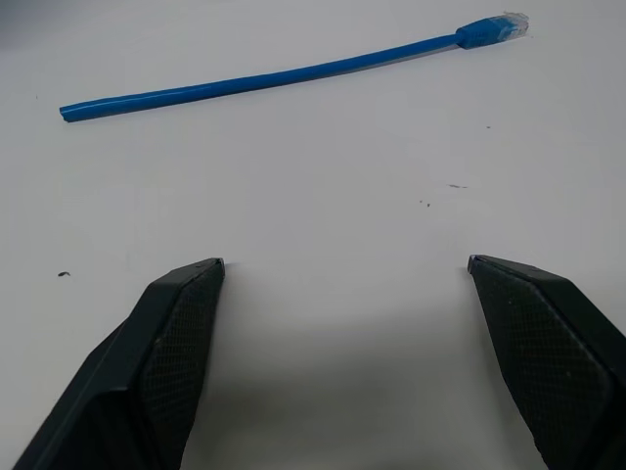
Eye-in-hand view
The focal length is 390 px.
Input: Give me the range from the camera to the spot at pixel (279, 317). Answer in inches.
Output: Approx. 3.8 in
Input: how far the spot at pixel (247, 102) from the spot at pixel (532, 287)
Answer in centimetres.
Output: Approx. 10.6 cm
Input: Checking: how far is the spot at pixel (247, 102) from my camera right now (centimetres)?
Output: Approx. 13.6 cm
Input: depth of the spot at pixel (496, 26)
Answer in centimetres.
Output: Approx. 15.5 cm
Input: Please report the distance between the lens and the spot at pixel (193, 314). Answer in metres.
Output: Approx. 0.079 m
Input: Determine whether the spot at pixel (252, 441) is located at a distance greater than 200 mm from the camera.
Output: No
